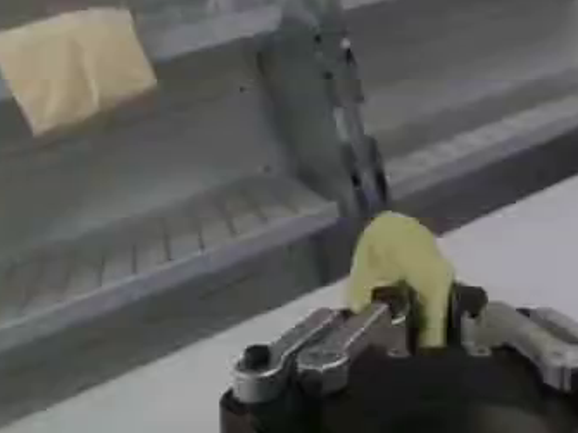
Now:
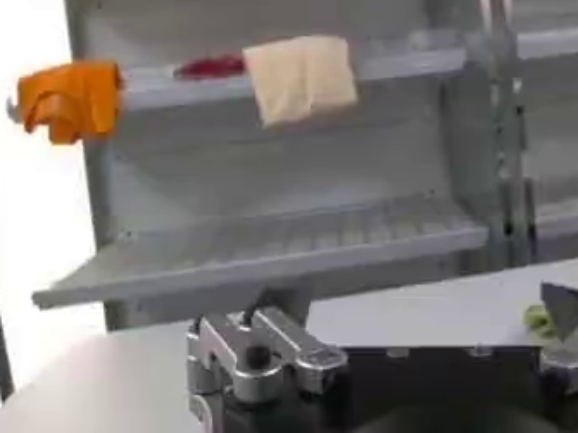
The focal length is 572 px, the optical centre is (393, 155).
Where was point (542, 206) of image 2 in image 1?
[390, 162]
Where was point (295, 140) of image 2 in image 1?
[89, 140]
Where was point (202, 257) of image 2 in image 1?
out of view
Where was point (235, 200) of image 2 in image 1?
[23, 227]
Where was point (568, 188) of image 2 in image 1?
[410, 140]
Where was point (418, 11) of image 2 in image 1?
out of view
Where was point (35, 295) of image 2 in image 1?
out of view
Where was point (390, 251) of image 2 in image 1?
[233, 251]
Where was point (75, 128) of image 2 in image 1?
out of view
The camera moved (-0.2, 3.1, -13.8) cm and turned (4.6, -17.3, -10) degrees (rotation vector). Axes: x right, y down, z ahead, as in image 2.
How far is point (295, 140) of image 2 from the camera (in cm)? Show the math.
Same point in image 1: (89, 140)
Lens distortion: small
Without the rotation = (89, 140) rotated by (-4.6, 17.3, 10) degrees = (287, 152)
Parallax in y = 152 - 140 = 12 px
Pixels from centre = 152 - 155 = -3 px
Depth = (focal length · move down - pixels from centre · move ahead) / parallax = (572 · 3.1 - (-3) · (-13.8)) / 12 = (1773.2 - 41.4) / 12 = 1731.8 / 12 = 144.3 cm
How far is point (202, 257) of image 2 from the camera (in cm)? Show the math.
Same point in image 1: out of view, so can't triangulate
Depth ≈ 117.9 cm
